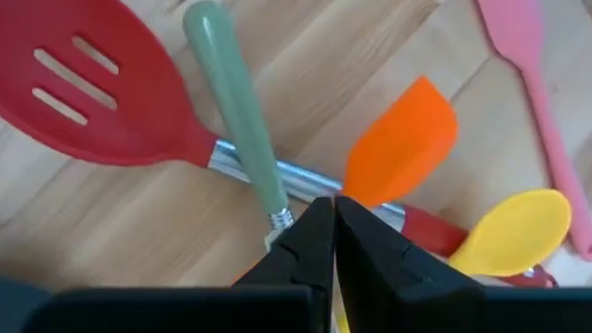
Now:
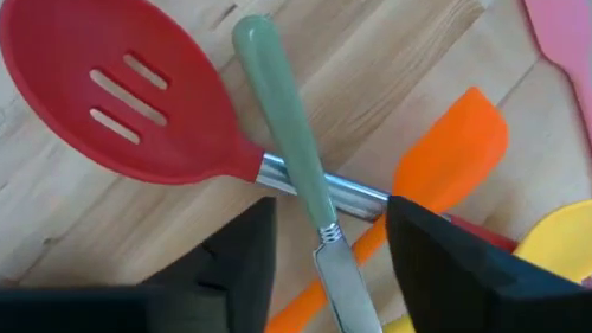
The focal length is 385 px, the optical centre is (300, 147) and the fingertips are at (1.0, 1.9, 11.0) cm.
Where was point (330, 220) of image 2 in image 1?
[281, 206]
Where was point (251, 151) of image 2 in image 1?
[204, 137]
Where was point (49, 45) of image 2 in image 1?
out of view
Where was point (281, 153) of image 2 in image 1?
[233, 140]
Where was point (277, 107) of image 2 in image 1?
[229, 94]
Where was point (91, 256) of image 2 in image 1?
[37, 243]
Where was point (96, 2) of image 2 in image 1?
out of view
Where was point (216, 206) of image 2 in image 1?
[169, 192]
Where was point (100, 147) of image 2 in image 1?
[43, 127]
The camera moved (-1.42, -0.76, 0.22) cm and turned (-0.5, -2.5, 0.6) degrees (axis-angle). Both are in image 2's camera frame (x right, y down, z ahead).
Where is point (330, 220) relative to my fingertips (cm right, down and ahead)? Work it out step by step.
Match in image 1: (281, 206)
Lens distortion: small
Without the rotation = (281, 206) rotated by (0.5, 2.5, -0.6) degrees = (298, 203)
Disparity in x = 298 - 330 = -32 px
Pixels from centre = 298 - 300 = -2 px
Depth = (focal length * move right - pixels from centre * move ahead) / disparity = (385 * (-1.42) - (-2) * 0.22) / (-32) = (-546.7 - (-0.44)) / (-32) = -546.26 / (-32) = 17.1 cm
Right of the camera = (x - centre x) * depth / focal length = (330 - 300) * 17.1 / 385 = 1.3 cm
Down from the camera = (y - centre y) * depth / focal length = (220 - 147) * 17.1 / 385 = 3.2 cm
From the fingertips = (right, down, depth) - fingertips = (1.3, 3.2, 17.1) - (1.0, 1.9, 11.0) = (0.3, 1.3, 6.1) cm
If I closed now, would that point be between the fingertips? no
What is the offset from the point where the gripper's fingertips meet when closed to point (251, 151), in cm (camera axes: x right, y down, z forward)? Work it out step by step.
Match in image 1: (204, 137)
Lens distortion: small
Without the rotation = (204, 137) rotated by (0.5, 2.5, -0.6) degrees = (222, 135)
Disparity in x = 222 - 251 = -29 px
Pixels from centre = 222 - 300 = -78 px
Depth = (focal length * move right - pixels from centre * move ahead) / disparity = (385 * (-1.42) - (-78) * 0.22) / (-29) = (-546.7 - (-17.16)) / (-29) = -529.54 / (-29) = 18.3 cm
Right of the camera = (x - centre x) * depth / focal length = (251 - 300) * 18.3 / 385 = -2.3 cm
Down from the camera = (y - centre y) * depth / focal length = (151 - 147) * 18.3 / 385 = 0.2 cm
From the fingertips = (right, down, depth) - fingertips = (-2.3, 0.2, 18.3) - (1.0, 1.9, 11.0) = (-3.3, -1.7, 7.3) cm
If I closed now, would that point be between the fingertips? no
